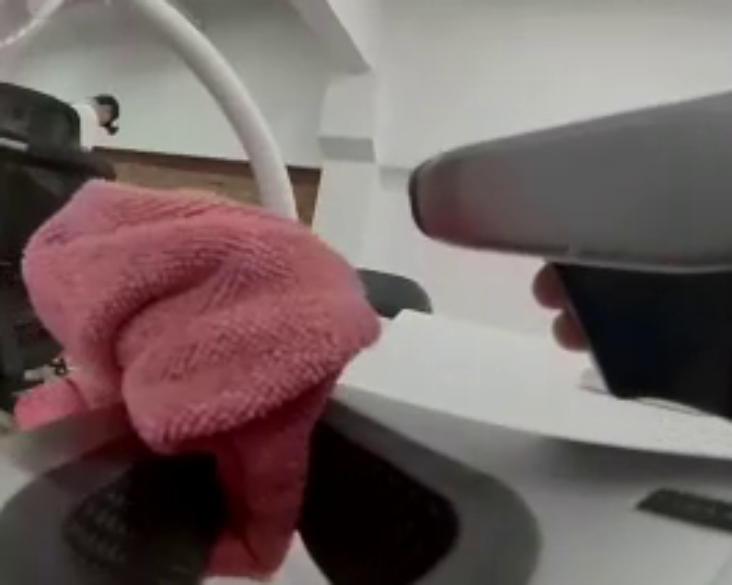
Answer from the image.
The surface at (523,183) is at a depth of 8.2 cm.
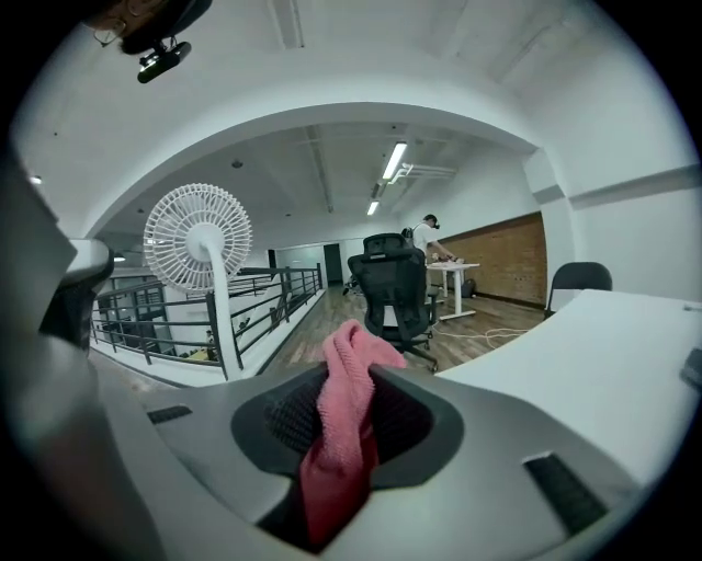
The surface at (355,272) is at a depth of 112.3 cm.
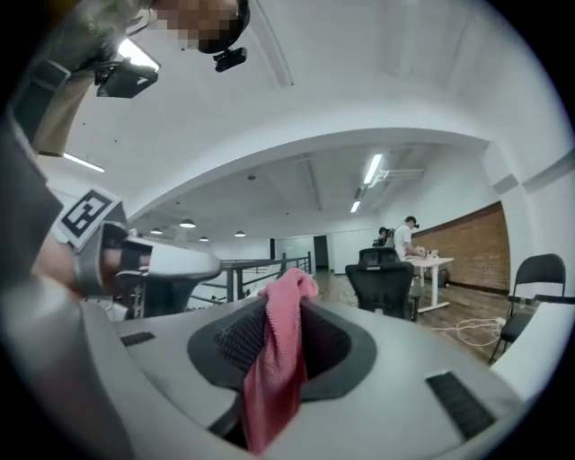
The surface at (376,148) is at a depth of 238.1 cm.
